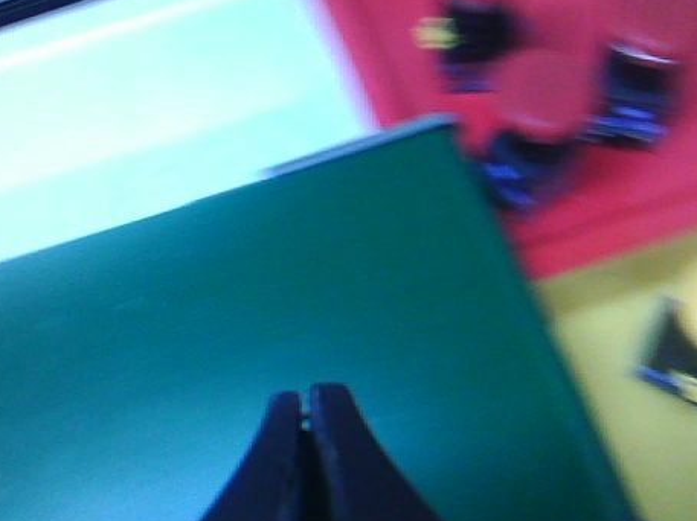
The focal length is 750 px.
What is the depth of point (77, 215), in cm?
37.3
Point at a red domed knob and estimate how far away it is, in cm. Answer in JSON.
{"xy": [545, 89], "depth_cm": 28.1}
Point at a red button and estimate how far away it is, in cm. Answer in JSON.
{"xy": [661, 9], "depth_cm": 28.8}
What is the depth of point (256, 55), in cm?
39.8
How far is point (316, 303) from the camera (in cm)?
26.7
